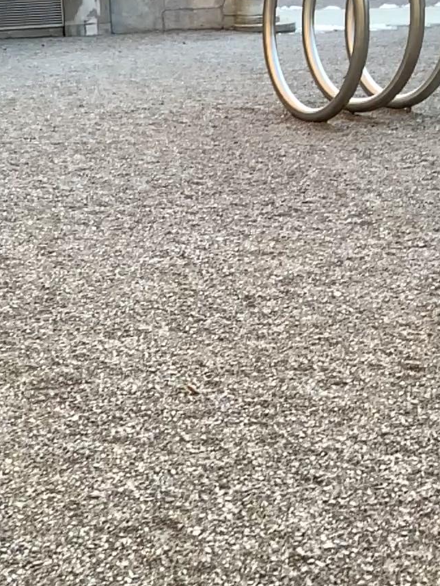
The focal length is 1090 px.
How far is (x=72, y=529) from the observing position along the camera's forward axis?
3163 millimetres

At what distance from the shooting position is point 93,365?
4.41m

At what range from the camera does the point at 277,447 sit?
12.1ft

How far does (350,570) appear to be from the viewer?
9.65 ft

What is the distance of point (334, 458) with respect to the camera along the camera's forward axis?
360 cm

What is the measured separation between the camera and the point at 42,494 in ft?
11.1

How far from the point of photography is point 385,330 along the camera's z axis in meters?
4.74

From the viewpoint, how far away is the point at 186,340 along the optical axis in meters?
4.67
